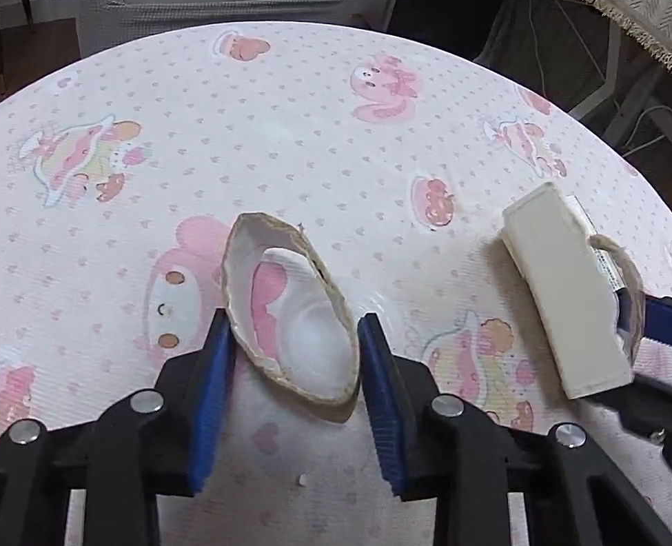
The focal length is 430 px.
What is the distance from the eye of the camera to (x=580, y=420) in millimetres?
140

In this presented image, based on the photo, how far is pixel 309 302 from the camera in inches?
5.63

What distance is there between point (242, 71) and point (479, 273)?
0.16m

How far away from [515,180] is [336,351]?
0.14 meters

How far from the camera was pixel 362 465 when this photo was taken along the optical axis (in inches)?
4.62

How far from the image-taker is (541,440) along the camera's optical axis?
0.08m

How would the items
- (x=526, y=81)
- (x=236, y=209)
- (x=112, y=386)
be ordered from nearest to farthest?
1. (x=112, y=386)
2. (x=236, y=209)
3. (x=526, y=81)

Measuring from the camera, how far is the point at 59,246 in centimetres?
12.8

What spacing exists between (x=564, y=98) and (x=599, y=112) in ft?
0.86

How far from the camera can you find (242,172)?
16.7 centimetres

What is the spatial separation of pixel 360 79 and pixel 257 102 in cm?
7.0

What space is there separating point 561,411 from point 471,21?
5.139ft

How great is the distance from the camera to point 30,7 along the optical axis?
36.38 inches

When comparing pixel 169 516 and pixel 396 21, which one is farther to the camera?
pixel 396 21

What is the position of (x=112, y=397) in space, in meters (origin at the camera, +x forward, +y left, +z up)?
(0.109, 0.064, -0.039)

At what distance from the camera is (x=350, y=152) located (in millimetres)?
190

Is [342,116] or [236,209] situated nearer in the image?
[236,209]

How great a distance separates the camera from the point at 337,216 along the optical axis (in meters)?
0.17

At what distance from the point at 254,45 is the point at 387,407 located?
223 mm

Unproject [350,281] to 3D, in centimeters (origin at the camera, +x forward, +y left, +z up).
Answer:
(15.2, -0.5, -0.3)

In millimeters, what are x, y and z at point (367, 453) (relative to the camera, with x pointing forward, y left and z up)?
(120, -10, -55)

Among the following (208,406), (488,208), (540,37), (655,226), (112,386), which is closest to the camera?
(208,406)

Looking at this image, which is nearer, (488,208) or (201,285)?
(201,285)
